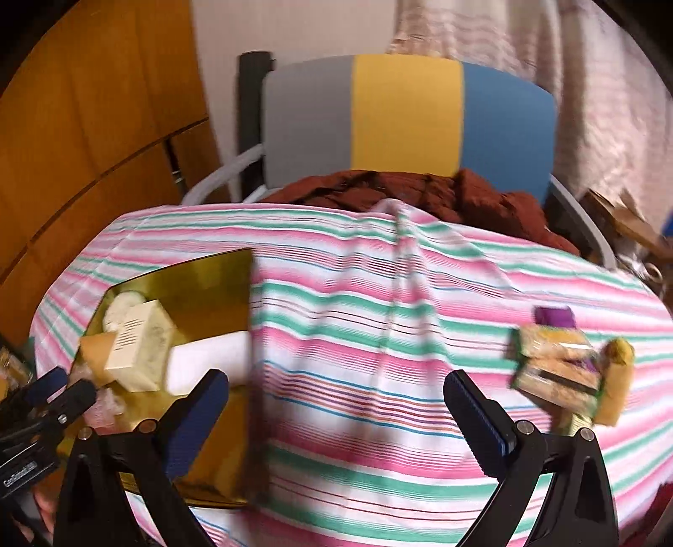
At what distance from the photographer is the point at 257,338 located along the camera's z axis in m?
0.26

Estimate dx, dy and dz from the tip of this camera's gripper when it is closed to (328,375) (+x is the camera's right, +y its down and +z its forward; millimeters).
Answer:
(-8, 40, 108)

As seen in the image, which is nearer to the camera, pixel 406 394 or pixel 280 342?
pixel 406 394

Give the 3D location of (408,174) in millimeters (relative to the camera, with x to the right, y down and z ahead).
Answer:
(252, -412, 794)

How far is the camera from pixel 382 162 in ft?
2.69

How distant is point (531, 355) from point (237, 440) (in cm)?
30.3

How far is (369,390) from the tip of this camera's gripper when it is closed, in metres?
0.11

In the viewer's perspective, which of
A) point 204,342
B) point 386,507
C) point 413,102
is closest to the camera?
point 386,507

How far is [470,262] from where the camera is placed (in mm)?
333

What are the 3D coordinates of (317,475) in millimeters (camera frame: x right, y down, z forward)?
(-14, 147, 173)

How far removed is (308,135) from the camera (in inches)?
33.02

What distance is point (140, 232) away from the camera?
511 mm

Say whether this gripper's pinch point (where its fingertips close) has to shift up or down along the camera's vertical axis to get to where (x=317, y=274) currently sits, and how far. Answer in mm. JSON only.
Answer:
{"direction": "up", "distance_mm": 62}

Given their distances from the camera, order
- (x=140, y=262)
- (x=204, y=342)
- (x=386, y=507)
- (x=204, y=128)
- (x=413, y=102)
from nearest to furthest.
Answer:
(x=386, y=507) → (x=204, y=342) → (x=140, y=262) → (x=413, y=102) → (x=204, y=128)

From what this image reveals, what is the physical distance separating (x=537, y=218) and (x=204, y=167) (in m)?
1.49

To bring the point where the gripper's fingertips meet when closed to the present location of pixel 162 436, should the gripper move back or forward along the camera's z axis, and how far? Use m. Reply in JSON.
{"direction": "back", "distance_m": 0.071}

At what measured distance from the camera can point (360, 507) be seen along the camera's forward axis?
0.15 metres

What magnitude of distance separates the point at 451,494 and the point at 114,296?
49.6 centimetres

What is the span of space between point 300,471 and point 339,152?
94.3 centimetres

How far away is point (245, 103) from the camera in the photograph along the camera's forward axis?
87.3 centimetres

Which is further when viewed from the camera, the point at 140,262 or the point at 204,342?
the point at 140,262

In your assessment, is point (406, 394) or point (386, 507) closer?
point (386, 507)

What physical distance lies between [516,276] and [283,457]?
372 millimetres

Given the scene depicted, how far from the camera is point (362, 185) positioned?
0.63 metres

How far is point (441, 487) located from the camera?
15.6cm

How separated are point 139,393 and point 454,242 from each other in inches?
18.79

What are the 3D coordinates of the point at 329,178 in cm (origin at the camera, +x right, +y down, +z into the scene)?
(-1.5, -31.2, 64.5)
